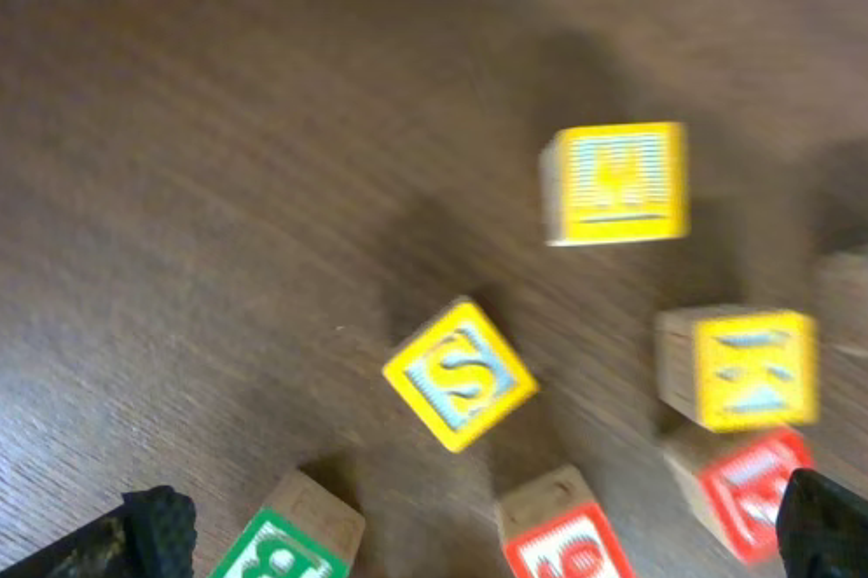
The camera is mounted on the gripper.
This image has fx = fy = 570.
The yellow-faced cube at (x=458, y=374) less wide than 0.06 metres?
Yes
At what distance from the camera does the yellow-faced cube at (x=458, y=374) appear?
0.151 metres
